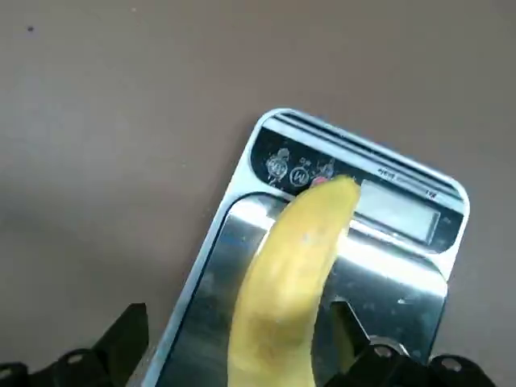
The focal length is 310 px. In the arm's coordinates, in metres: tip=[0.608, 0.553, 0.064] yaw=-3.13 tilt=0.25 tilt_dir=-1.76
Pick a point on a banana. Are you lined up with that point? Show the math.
Banana: pixel (292, 278)
Where the gripper would land: (241, 304)
Gap right in the image ~ 0.024 m
Gap up in the image ~ 0.014 m
Image right, in the arm's axes = (cos(yaw), sin(yaw)) = (cos(-3.13), sin(-3.13)) = (-1.000, -0.012)
Image up, in the arm's axes = (-sin(yaw), cos(yaw)) = (0.012, -1.000)
Move = gap right * image right + gap up * image up = 0.024 * (-1.000, -0.012) + 0.014 * (0.012, -1.000) = (-0.024, -0.014) m
New position = tip + move = (0.608, 0.553) + (-0.024, -0.014) = (0.584, 0.539) m
Length of the move = sqrt((-0.024)**2 + (-0.014)**2) = 0.028 m
Lined up (within 0.02 m)? 0.028 >= 0.02, so no
